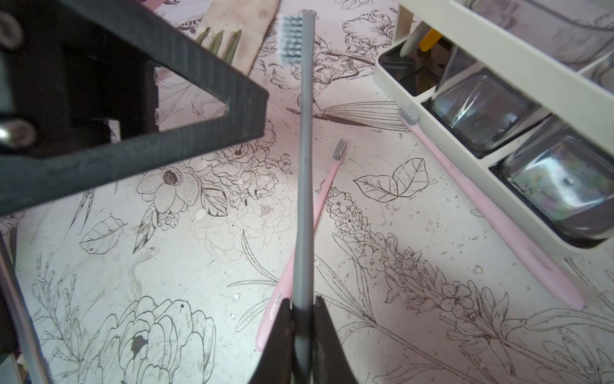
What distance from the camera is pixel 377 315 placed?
16.3cm

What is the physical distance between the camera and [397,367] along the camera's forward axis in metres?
0.149

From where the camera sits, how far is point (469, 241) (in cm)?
17.0

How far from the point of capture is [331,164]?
0.708 ft

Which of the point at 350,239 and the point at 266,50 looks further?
the point at 266,50

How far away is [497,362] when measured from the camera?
5.53 inches

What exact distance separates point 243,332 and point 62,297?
0.203 meters

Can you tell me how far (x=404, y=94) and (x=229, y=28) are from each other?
268 millimetres

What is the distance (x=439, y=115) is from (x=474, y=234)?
10.1 cm

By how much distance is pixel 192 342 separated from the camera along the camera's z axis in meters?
0.181

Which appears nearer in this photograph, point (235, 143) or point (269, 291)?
point (235, 143)

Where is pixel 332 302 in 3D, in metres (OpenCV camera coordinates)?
(0.025, 0.085, 0.172)

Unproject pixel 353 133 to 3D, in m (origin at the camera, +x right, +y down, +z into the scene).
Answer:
(0.055, -0.054, 0.228)

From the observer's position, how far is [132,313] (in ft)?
0.659

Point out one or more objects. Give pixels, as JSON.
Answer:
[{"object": "grey toothbrush", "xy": [305, 166]}]

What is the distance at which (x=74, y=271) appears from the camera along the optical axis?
23.1 cm

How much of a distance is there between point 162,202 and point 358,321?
22.8 cm

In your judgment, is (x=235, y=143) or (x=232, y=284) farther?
(x=232, y=284)
